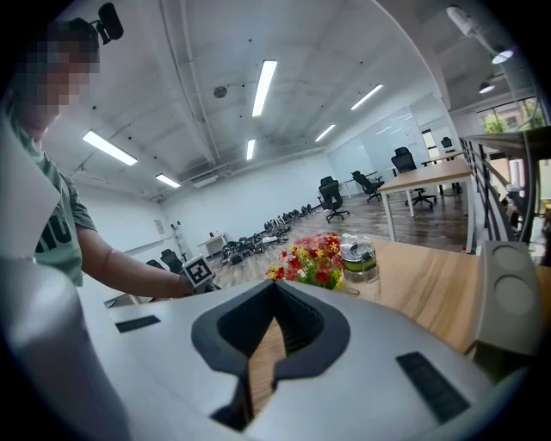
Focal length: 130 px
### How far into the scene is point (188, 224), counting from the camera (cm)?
Roughly 460.5 centimeters from the viewpoint.

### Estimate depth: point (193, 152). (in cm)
It's roughly 325.0 centimeters from the lens.

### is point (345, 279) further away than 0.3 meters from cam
No

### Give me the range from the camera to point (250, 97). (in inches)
95.0 inches or so.

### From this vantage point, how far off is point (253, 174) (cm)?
Around 512.5 centimeters.

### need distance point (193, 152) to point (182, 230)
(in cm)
307.7 centimeters

